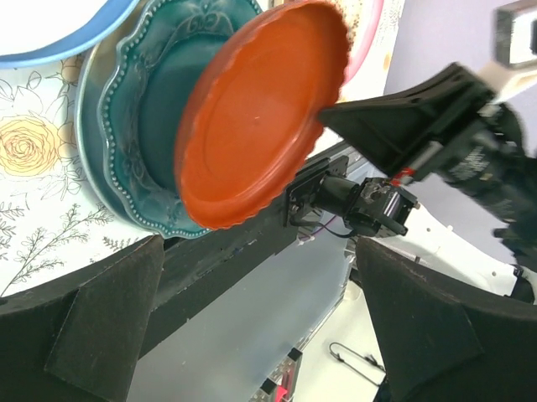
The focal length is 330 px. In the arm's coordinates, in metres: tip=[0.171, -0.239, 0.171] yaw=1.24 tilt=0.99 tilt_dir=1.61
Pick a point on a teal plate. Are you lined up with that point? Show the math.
Teal plate: pixel (178, 35)
Spot straight below the gripper: (105, 172)
Gap right in the image ≈ 0.078 m
Gap up in the image ≈ 0.072 m
Image right, in the arm's axes = (cos(yaw), sin(yaw)) = (cos(1.24), sin(1.24)) = (0.325, 0.946)
Image up, in the arm's axes = (-sin(yaw), cos(yaw)) = (-0.946, 0.325)
Move = gap right · image right + gap up · image up = 0.078 · (0.325, 0.946) + 0.072 · (-0.946, 0.325) = (-0.043, 0.097) m
New position = tip + move = (0.171, -0.239) + (-0.043, 0.097) = (0.128, -0.142) m
Distance to move = √((-0.043)² + 0.097²) = 0.106 m
Lined up (within 0.02 m)? 0.106 ≥ 0.02, so no
